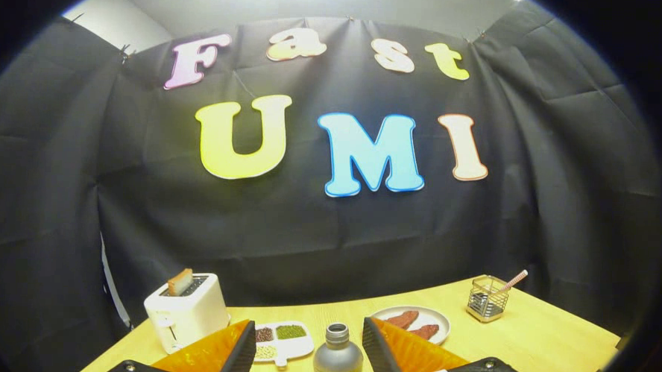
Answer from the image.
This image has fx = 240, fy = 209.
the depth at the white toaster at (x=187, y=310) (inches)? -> 11.8 in.
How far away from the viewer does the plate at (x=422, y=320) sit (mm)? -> 447 mm.
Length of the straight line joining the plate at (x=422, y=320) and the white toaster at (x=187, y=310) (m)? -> 0.490 m.
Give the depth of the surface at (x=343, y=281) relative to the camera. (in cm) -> 66.4 cm.
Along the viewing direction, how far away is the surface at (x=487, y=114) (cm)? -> 85.3 cm.
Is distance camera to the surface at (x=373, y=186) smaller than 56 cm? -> Nope.
